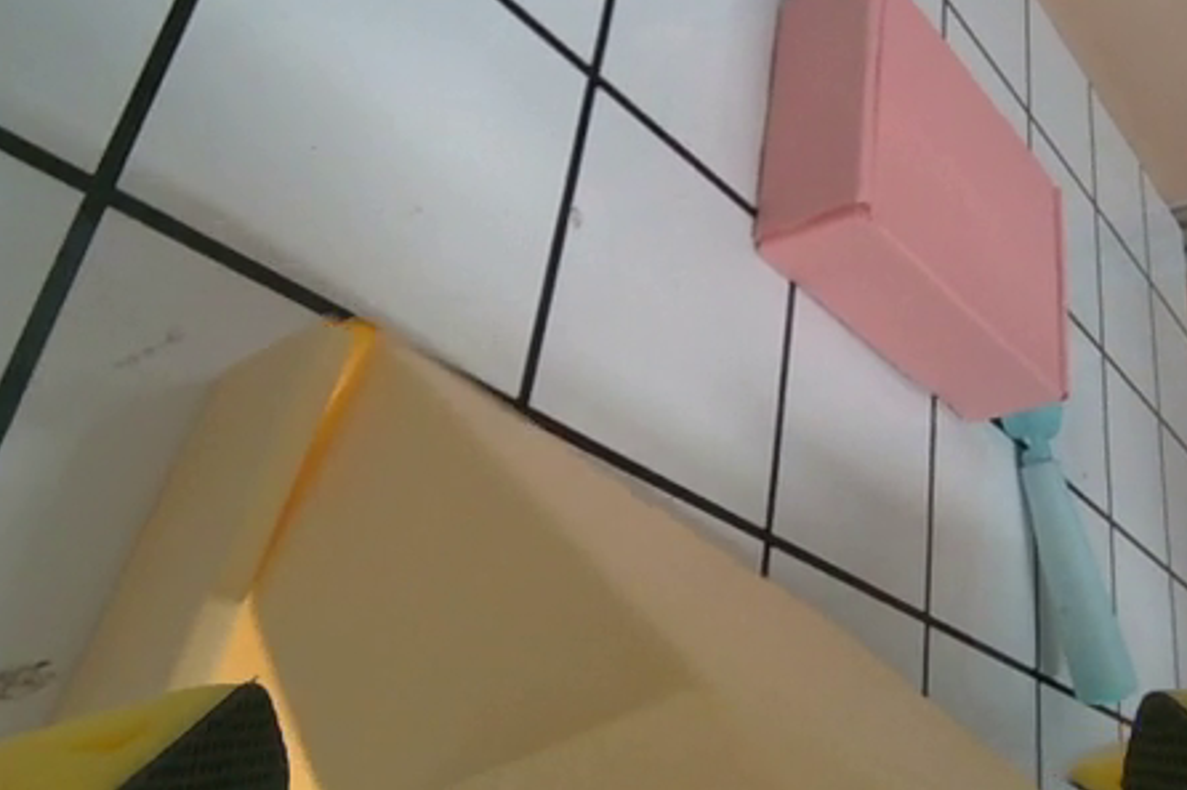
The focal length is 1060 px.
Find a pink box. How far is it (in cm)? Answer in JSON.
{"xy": [911, 214], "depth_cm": 33.3}
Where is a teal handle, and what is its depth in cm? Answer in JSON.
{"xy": [1087, 629], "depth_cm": 43.9}
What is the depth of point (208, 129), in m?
0.197
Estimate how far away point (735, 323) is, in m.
0.319
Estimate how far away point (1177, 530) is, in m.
0.647
